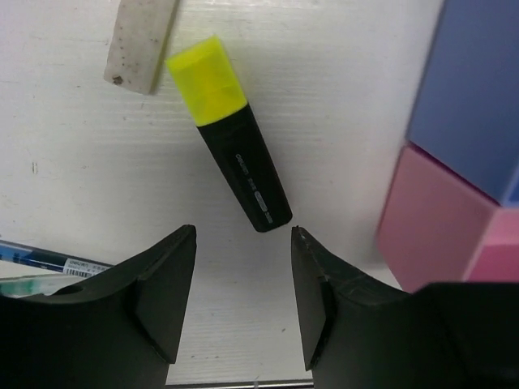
Is the yellow-capped highlighter left or right of the gripper, and by how much? -> Seen from the wrist camera, the yellow-capped highlighter is offset from the fingertips by 0.5cm to the left.
Relative to where the hand is now, is the eraser left or right? -> Relative to the end effector, the eraser falls on the left.
how far forward must the claw go to be level with the yellow-capped highlighter -> Ignoring sideways offset, the yellow-capped highlighter is ahead of the fingertips along the approach axis by 3.7cm.
